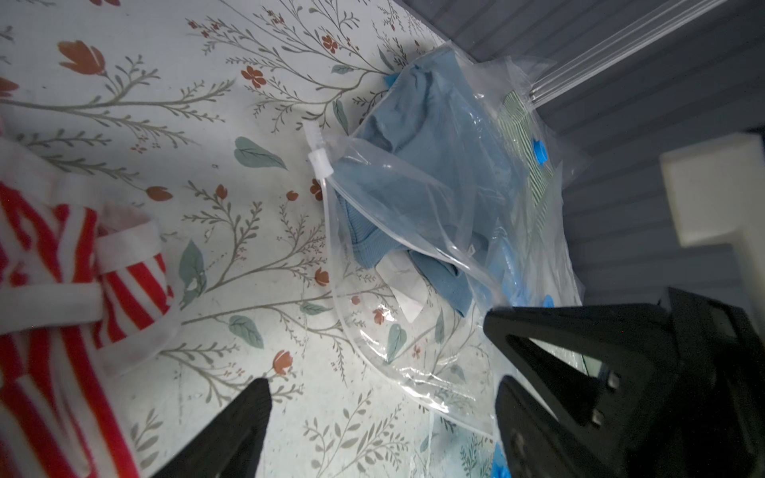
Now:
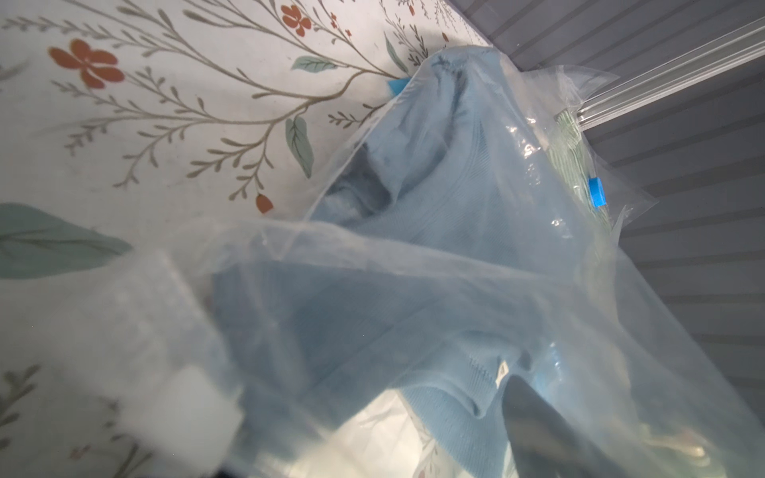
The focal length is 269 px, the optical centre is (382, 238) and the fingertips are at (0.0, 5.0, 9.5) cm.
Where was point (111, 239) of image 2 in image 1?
[274, 155]
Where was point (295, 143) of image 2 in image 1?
[338, 115]
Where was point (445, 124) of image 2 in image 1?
[422, 105]
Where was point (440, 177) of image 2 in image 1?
[421, 138]
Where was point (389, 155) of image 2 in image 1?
[389, 124]
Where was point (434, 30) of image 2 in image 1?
[409, 39]
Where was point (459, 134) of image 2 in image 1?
[431, 111]
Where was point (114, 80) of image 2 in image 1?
[263, 83]
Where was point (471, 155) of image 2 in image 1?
[438, 124]
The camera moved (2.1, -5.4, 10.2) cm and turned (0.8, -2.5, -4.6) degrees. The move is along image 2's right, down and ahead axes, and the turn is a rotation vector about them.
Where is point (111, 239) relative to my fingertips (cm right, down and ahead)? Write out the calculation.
Match in image 1: (274, 155)
Lens distortion: small
With the camera's turn undone = (274, 155) rotated by (-0.8, 2.5, 4.6) degrees = (294, 153)
Parallax in x = 294 - 111 = 183 px
Pixels from centre = 294 - 382 = -88 px
Depth = (focal length × move right - pixels from centre × move ahead) / parallax = (269 × 2.1 - (-88) × 10.2) / 183 = (564.9 - (-897.6)) / 183 = 1462.5 / 183 = 8.0 cm
Right of the camera = (x - centre x) × depth / focal length = (111 - 382) × 8.0 / 269 = -8.1 cm
Down from the camera = (y - centre y) × depth / focal length = (239 - 238) × 8.0 / 269 = 0.0 cm
From the fingertips = (right, down, depth) - fingertips = (-8.1, 0.0, 8.0) - (0.0, 5.0, 9.5) = (-8.1, -5.0, -1.5) cm
Is that point where the fingertips would close? no
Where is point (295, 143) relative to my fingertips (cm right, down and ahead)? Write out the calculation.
Match in image 1: (338, 115)
Lens distortion: small
With the camera's turn undone = (338, 115) rotated by (-0.8, 2.5, 4.6) degrees = (360, 118)
Parallax in x = 360 - 295 = 65 px
Pixels from centre = 360 - 382 = -22 px
Depth = (focal length × move right - pixels from centre × move ahead) / parallax = (269 × 2.1 - (-22) × 10.2) / 65 = (564.9 - (-224.4)) / 65 = 789.3 / 65 = 12.1 cm
Right of the camera ≈ -3.9 cm
Down from the camera ≈ -4.0 cm
From the fingertips = (right, down, depth) - fingertips = (-3.9, -4.0, 12.1) - (0.0, 5.0, 9.5) = (-3.9, -9.0, 2.6) cm
Is that point where the fingertips would close? no
